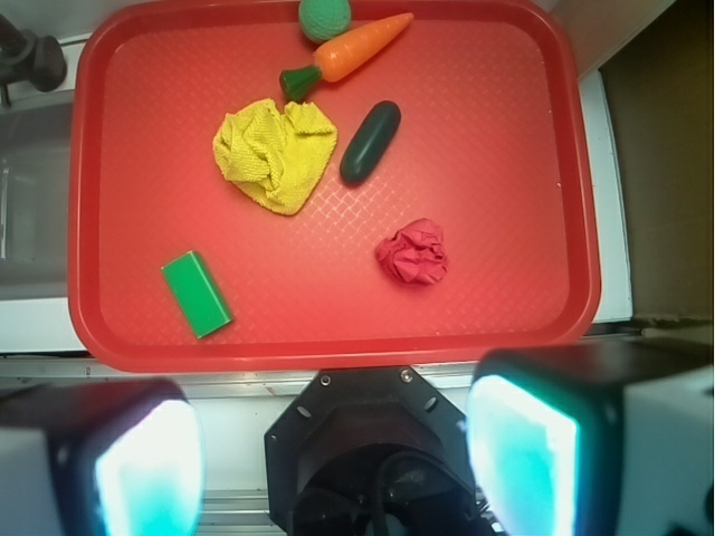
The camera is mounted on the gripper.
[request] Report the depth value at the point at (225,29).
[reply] about 0.297 metres
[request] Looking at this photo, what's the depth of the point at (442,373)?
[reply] about 0.282 metres
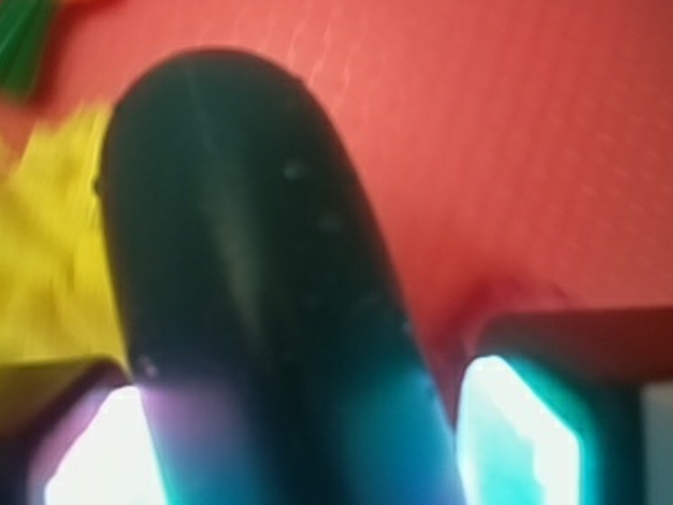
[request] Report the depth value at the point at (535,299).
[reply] about 0.150 metres
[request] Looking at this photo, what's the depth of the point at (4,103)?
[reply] about 0.158 metres
